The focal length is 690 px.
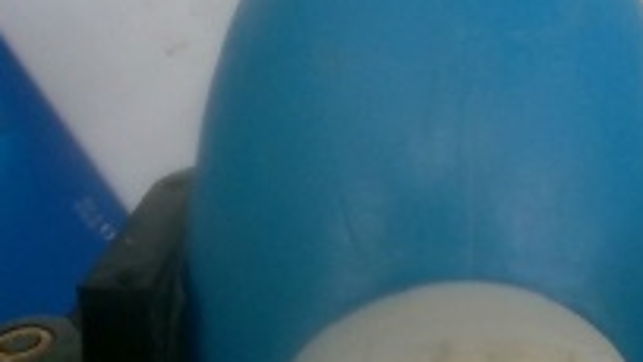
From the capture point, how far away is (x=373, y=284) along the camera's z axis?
7.2 cm

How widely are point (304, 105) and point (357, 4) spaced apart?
0.013 metres

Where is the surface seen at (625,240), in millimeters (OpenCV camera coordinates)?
(34, 7, 75)

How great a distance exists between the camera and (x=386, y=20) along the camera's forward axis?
0.077m

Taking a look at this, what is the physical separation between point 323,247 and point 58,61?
27.0 cm

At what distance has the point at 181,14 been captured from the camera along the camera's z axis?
30.1 cm

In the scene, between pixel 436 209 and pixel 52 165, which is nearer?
pixel 436 209

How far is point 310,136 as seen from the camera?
0.249 feet

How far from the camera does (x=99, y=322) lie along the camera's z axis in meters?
0.075

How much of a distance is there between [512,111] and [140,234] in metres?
0.048

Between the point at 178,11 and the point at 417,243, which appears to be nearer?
the point at 417,243

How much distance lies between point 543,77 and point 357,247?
0.028 meters

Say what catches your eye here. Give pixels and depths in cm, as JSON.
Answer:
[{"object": "blue bottle", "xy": [442, 121], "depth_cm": 7.3}]

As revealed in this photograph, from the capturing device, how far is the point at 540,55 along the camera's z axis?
7.6cm

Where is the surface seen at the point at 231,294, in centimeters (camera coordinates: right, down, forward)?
(-1.0, 1.3, 7.9)

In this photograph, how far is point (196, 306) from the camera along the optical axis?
8.3cm

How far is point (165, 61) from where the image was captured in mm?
308
